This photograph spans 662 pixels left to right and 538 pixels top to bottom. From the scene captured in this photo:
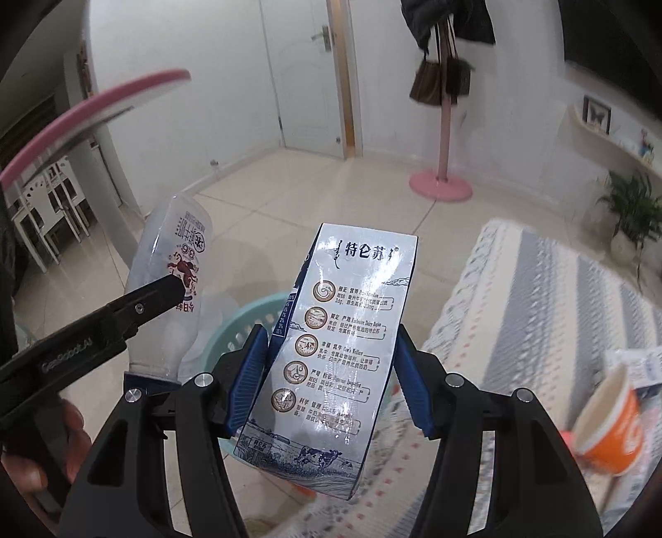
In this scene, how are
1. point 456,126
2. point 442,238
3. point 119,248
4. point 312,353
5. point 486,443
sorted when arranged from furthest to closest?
point 456,126 > point 442,238 > point 119,248 > point 486,443 > point 312,353

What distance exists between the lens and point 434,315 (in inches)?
28.46

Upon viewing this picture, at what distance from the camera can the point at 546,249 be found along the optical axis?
0.30m

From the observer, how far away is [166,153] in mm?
1370

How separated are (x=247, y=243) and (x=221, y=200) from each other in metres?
0.60

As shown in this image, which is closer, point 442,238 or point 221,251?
point 442,238

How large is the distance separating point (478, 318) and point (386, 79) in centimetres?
158.8

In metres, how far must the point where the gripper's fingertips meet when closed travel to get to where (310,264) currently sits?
0.04

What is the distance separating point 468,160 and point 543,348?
1.43m

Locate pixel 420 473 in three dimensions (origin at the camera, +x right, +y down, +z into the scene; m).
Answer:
(0.073, 0.167, 0.149)

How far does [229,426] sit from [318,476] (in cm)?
5.0

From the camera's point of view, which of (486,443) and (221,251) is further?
(221,251)

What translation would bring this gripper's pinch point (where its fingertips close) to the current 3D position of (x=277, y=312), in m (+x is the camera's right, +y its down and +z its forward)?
(-0.089, 0.034, 0.276)

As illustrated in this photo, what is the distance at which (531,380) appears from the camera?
0.18 m

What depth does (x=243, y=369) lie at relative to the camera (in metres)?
0.08

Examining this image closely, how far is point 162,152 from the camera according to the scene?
133.8 cm

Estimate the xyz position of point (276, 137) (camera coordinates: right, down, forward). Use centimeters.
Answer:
(-48.9, -117.5, 202.8)

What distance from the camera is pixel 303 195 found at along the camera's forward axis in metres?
1.37

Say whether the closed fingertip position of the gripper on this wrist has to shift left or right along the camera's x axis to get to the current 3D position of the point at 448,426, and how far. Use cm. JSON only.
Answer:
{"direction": "right", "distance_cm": 3.3}

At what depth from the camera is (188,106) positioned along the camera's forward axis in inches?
52.03

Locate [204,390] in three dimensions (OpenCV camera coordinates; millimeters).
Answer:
(-41, 39, 68)

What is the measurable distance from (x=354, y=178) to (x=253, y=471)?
1482 millimetres

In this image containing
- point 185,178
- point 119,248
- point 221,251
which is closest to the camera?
point 119,248

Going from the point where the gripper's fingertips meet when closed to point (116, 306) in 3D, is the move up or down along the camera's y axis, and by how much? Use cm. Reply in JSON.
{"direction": "up", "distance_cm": 1.9}

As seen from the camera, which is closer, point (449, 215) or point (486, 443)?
point (486, 443)

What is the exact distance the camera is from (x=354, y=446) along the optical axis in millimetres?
85

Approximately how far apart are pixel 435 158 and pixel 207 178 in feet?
5.34
